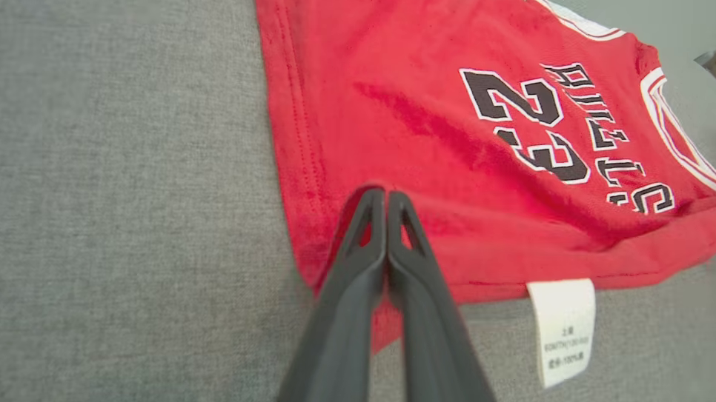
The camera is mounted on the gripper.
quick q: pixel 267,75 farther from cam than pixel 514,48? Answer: no
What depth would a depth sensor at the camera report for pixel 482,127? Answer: 210 millimeters
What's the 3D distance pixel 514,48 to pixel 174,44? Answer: 232 millimeters
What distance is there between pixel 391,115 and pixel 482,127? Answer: 56 millimeters
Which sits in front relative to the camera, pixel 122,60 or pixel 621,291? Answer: pixel 122,60
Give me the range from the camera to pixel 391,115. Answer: 201 millimeters
